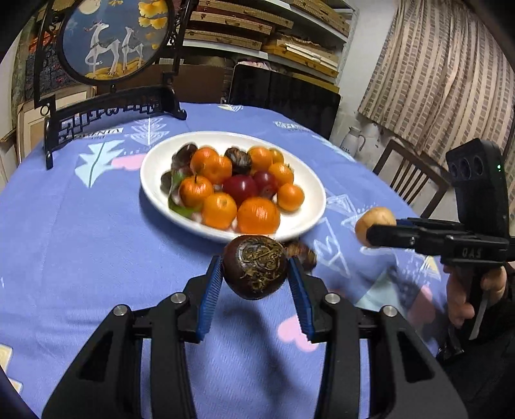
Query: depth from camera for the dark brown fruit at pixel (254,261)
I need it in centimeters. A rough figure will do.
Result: 11 centimeters.
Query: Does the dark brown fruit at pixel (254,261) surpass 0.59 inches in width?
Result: Yes.
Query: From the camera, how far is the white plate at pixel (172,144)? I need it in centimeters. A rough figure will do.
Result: 28 centimeters.
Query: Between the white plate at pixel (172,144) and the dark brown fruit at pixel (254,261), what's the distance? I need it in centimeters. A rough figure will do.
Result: 26 centimeters.
